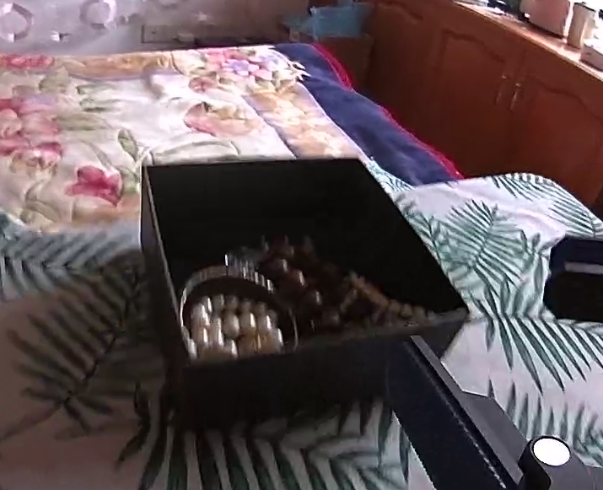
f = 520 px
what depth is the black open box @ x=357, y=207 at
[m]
0.301 metres
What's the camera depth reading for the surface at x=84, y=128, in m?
0.922 metres
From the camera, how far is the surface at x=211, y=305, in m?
0.240 metres
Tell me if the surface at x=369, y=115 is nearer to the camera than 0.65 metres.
No
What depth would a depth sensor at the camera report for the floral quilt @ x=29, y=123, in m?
0.896 metres
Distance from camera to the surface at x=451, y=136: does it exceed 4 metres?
No
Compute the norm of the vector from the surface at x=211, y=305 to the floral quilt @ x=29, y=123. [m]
0.859 metres
